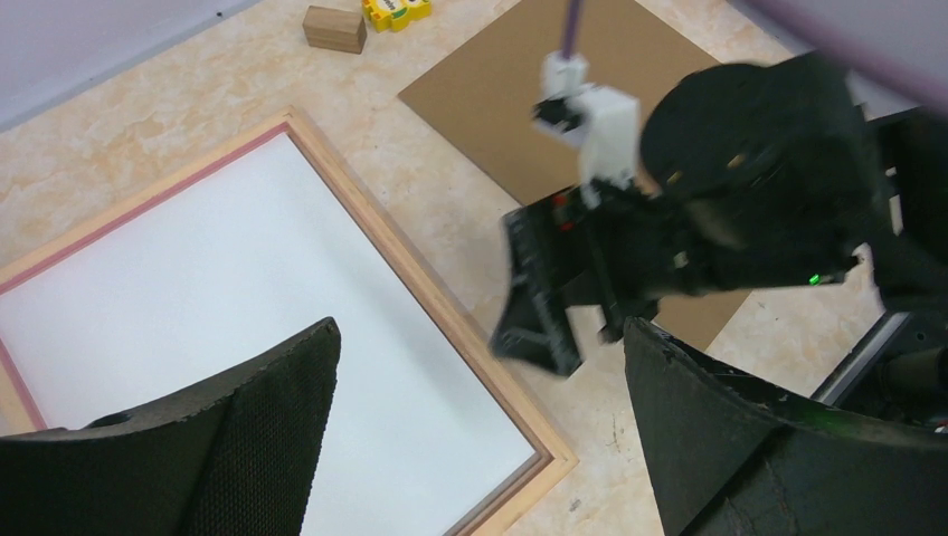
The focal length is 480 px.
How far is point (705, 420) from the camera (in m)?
0.094
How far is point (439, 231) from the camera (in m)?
0.472
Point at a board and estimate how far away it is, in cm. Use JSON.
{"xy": [255, 248], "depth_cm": 45.6}
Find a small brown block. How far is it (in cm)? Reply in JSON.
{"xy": [333, 27], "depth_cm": 51.6}
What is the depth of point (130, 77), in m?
0.513
